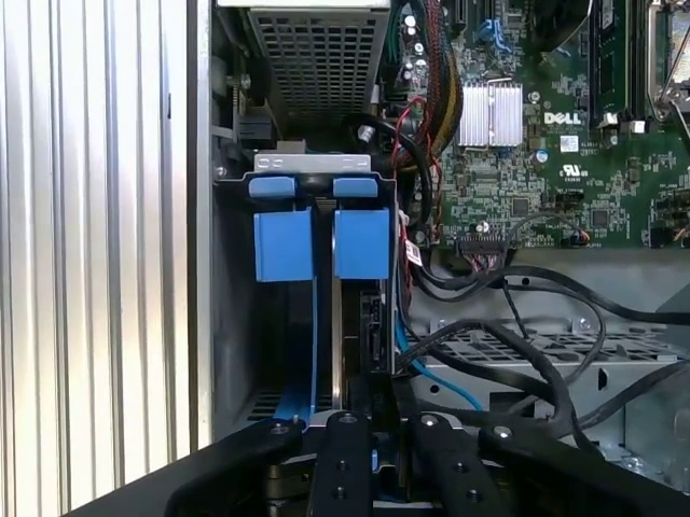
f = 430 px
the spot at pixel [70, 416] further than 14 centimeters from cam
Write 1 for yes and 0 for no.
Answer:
1
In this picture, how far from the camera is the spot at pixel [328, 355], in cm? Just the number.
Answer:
18.8
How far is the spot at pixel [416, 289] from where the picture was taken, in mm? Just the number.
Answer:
307
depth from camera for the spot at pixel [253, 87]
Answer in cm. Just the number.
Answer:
18.9
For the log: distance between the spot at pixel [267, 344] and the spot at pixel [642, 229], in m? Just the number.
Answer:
0.279
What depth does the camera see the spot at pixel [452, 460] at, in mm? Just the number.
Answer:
89
